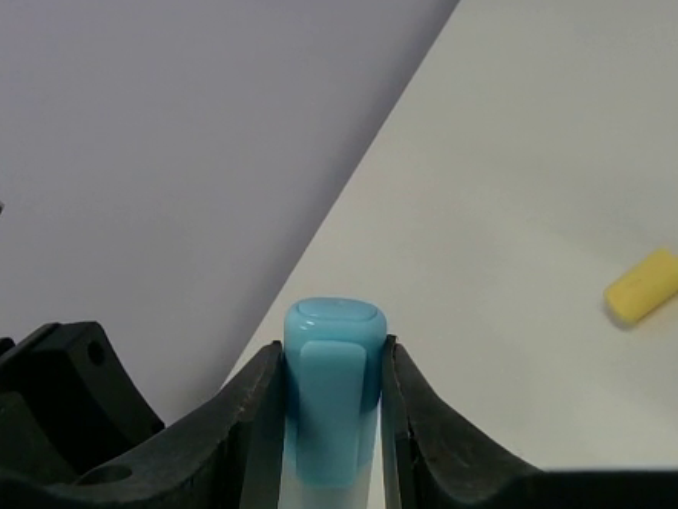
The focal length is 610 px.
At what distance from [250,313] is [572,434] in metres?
0.377

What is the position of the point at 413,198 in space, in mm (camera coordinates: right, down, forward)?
(59, -44, 485)

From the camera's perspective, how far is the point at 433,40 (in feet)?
2.000

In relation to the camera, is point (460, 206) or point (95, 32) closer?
point (460, 206)

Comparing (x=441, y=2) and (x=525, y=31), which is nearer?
(x=525, y=31)

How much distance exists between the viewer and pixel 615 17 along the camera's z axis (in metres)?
0.407

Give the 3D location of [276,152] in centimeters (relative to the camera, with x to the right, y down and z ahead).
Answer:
(-5.8, -9.5, 57.4)

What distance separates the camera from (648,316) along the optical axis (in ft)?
0.985

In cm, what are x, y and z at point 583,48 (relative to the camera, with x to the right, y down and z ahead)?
(16.9, -14.2, 41.8)

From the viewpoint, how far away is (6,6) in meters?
0.447

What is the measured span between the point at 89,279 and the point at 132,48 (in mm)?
198

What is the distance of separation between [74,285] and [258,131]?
8.32 inches

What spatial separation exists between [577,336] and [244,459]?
279 millimetres

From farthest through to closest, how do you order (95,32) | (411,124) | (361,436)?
1. (411,124)
2. (95,32)
3. (361,436)

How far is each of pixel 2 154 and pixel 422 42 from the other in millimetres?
388

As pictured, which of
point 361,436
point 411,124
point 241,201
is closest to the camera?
point 361,436

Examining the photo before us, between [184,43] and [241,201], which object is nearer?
[184,43]

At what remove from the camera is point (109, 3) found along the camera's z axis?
475 millimetres

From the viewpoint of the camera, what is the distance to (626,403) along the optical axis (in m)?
0.289

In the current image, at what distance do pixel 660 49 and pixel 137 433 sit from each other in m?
0.365

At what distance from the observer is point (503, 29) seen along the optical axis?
494mm

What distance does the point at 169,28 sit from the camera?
499 millimetres

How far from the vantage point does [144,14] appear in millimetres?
488
